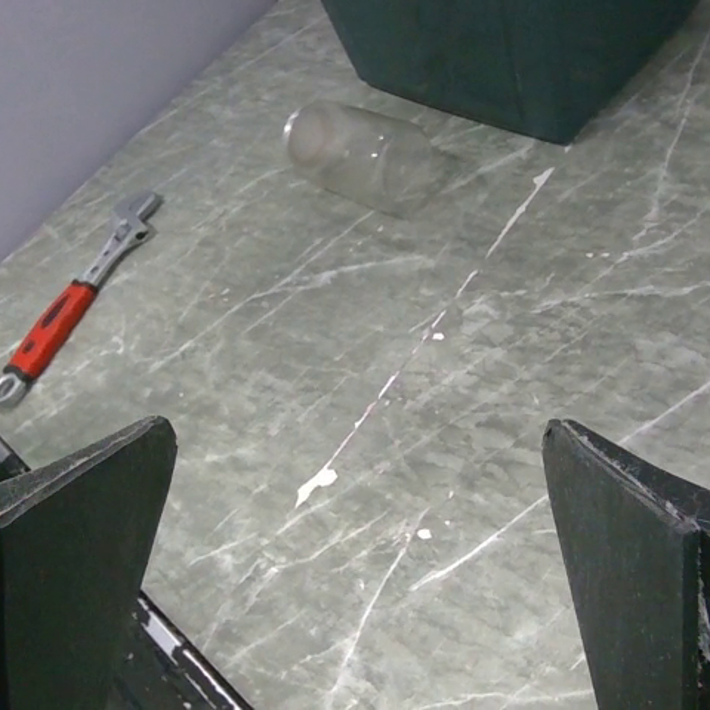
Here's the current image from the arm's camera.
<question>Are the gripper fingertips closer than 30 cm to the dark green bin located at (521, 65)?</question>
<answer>No.</answer>
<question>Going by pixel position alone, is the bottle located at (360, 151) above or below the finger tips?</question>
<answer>Above.</answer>
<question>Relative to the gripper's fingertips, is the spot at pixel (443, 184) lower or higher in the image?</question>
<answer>Higher.</answer>
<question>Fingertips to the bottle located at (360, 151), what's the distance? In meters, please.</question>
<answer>0.399 m.</answer>
